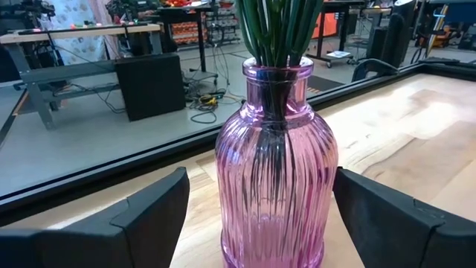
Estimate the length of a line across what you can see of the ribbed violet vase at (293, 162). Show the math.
True span ≈ 5.9 cm
Edge pixels: (216, 162), (337, 162)
Apparent span = 337 - 216 = 121 px
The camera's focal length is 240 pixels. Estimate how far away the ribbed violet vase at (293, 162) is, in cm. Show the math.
Depth = focal length * true span / apparent span = 240 * 5.9 / 121 = 11.7 cm
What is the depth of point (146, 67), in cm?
223.0
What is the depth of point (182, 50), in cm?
420.3
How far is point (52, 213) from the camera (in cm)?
20.2
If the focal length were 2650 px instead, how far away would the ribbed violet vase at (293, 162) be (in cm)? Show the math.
Depth = focal length * true span / apparent span = 2650 * 5.9 / 121 = 129.2 cm
